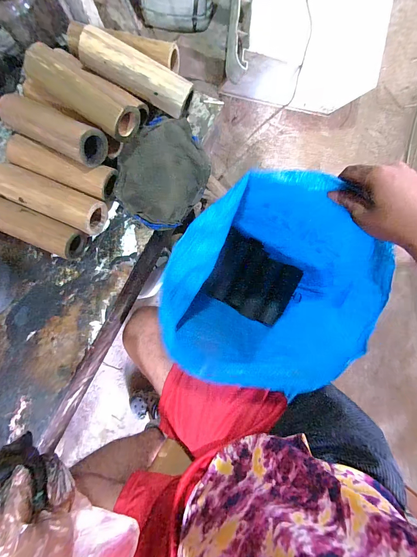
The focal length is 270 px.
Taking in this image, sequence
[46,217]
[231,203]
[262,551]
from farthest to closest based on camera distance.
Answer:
1. [46,217]
2. [231,203]
3. [262,551]

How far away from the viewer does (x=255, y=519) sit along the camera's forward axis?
276mm

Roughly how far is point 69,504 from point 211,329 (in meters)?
0.307

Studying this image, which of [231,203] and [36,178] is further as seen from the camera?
[36,178]

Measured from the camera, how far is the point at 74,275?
454 millimetres

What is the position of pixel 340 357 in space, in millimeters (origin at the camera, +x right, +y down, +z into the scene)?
(180, 107, 374)

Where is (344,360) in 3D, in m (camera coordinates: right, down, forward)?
(0.181, 0.109, 0.367)

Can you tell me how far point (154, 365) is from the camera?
0.463 m

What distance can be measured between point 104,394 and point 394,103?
4.276 feet

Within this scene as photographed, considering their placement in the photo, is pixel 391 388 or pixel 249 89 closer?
pixel 249 89

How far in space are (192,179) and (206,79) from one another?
1.537 feet

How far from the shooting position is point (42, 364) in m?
0.432

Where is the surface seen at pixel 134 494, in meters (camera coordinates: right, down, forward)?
(-0.130, 0.378, 0.482)

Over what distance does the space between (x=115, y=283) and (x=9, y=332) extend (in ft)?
0.622

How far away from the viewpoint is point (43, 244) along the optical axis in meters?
0.421

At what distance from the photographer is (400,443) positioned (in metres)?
0.892

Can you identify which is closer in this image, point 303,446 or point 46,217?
point 303,446

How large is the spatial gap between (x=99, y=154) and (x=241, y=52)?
0.410 metres

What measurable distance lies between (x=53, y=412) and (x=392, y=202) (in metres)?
0.540

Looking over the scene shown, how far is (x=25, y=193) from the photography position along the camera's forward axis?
16.76 inches

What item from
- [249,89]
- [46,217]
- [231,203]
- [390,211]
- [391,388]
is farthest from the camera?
[391,388]

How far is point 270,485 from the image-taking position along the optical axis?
0.319 m

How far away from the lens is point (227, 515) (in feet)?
1.043
